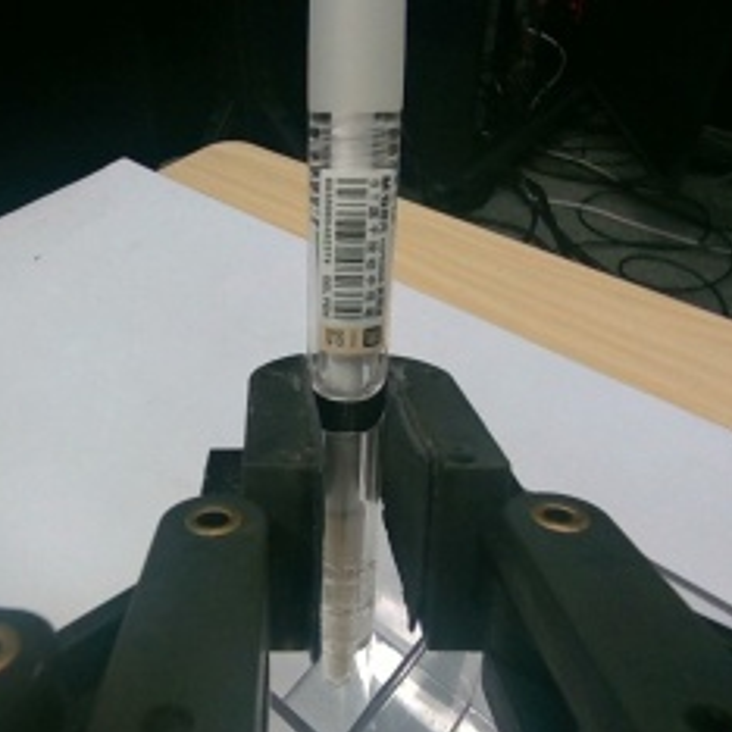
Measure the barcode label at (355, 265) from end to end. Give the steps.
Real size ≈ 2.3 cm
Opposite edges: (355, 170), (355, 351)
Size in the image = 351 - 170 = 181 px
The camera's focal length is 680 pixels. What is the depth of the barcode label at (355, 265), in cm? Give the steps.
Depth = focal length · real size / size in the image = 680 · 2.3 / 181 = 8.6 cm
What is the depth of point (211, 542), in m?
0.07
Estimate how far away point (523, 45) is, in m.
1.56
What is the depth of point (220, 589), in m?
0.06
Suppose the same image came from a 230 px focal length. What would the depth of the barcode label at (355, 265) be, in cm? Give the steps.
Depth = focal length · real size / size in the image = 230 · 2.3 / 181 = 2.9 cm
